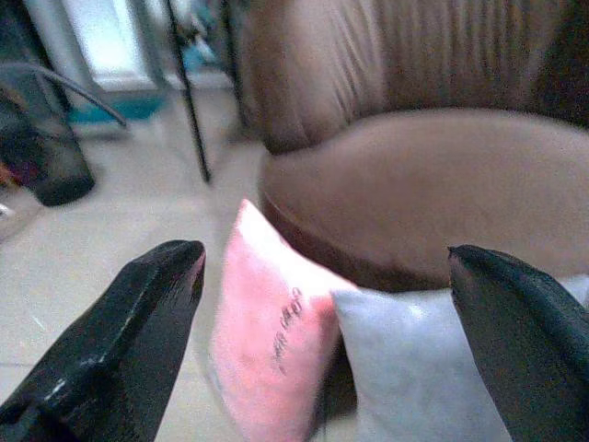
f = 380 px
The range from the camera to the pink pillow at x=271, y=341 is fifty-two centimetres.
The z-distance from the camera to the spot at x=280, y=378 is fifty-three centimetres.
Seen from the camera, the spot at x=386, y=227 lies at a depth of fifty-two centimetres.
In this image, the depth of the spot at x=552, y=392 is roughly six centimetres.
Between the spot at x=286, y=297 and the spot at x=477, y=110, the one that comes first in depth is the spot at x=286, y=297.
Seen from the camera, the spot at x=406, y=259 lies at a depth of fifty centimetres.
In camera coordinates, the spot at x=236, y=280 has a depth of fifty-seven centimetres.
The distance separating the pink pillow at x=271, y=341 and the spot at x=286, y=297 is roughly seven centimetres.
